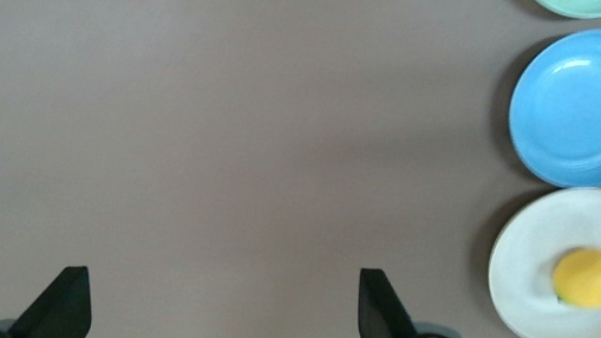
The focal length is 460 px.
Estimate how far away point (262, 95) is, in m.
0.589
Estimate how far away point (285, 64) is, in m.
0.582
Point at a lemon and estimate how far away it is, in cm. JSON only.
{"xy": [588, 275], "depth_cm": 57.3}
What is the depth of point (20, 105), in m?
0.596
